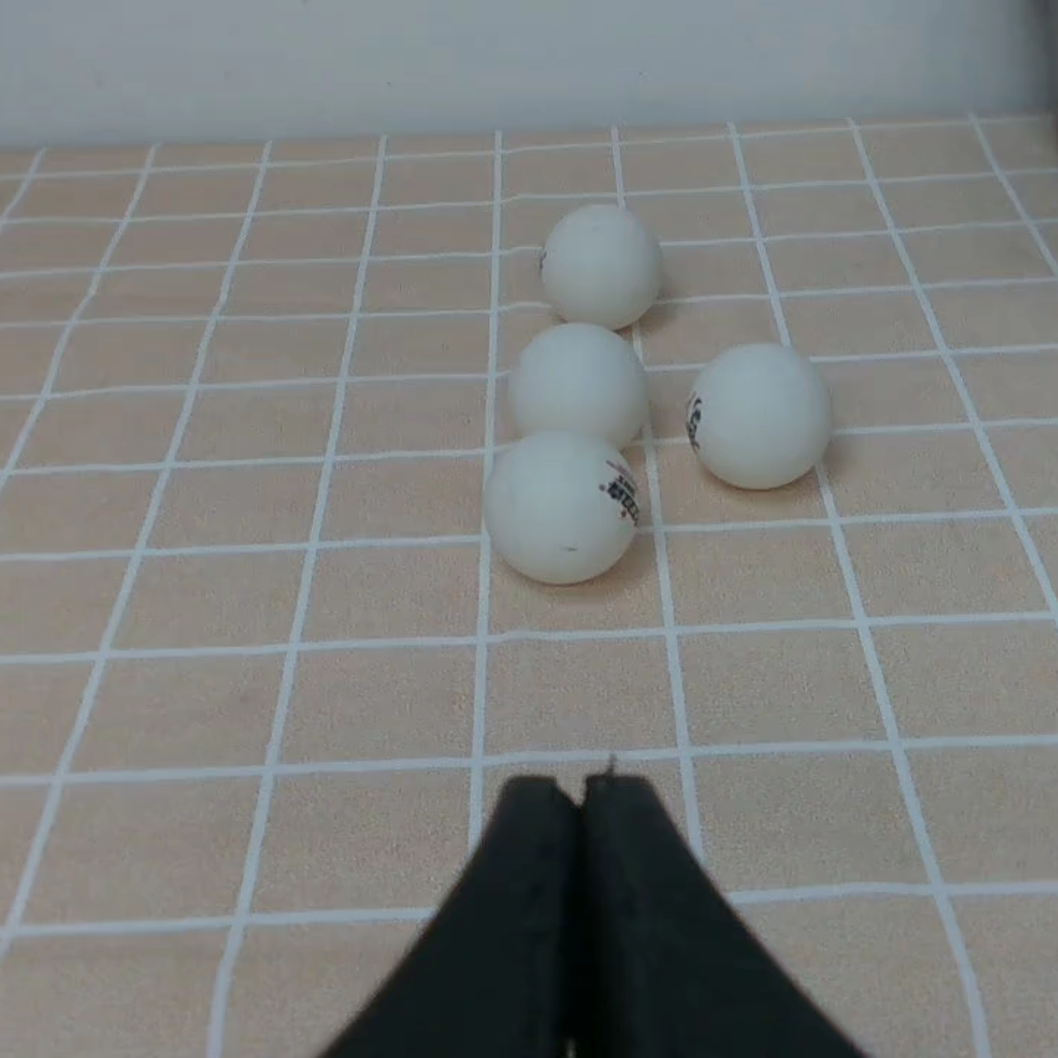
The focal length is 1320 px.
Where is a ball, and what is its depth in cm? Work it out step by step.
Pixel: (757, 409)
Edges: (686, 416), (832, 416)
Size in the image = 832 - 686 = 146 px
Actual size: about 3.9 cm
Depth = focal length * actual size / size in the image = 1320 * 3.9 / 146 = 35.3 cm
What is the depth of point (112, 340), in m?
0.450
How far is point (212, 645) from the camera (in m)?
0.336
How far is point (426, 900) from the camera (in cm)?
27.6
